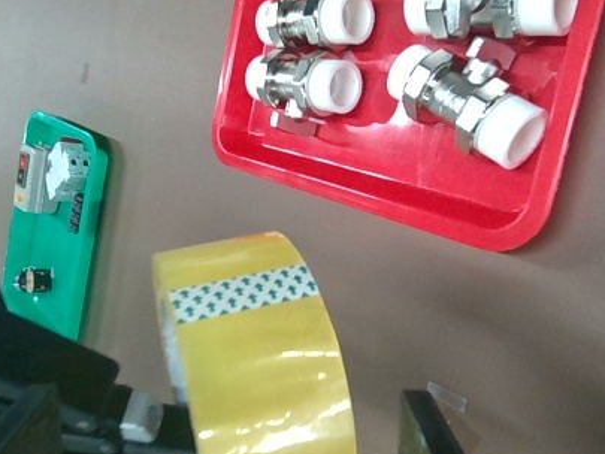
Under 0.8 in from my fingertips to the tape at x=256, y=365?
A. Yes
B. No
B
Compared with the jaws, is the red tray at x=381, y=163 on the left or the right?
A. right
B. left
A
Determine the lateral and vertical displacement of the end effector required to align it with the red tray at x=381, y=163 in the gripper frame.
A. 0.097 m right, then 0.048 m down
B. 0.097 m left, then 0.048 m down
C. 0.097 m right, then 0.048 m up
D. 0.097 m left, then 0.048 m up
C
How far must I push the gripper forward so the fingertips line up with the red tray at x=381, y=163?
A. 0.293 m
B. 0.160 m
A
